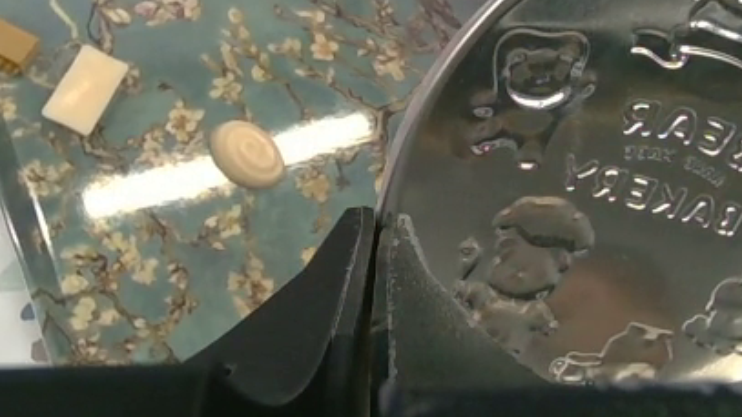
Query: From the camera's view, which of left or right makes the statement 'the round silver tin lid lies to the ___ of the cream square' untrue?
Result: Left
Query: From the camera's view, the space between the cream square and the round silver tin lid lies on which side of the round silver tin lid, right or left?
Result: Left
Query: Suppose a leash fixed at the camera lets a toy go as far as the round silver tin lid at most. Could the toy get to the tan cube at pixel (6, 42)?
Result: No
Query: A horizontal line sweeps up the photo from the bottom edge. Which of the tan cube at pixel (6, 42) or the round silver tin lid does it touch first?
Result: The round silver tin lid
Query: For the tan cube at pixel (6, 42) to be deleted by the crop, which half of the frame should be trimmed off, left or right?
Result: Left
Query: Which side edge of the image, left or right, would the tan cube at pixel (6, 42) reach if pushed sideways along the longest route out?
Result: Right
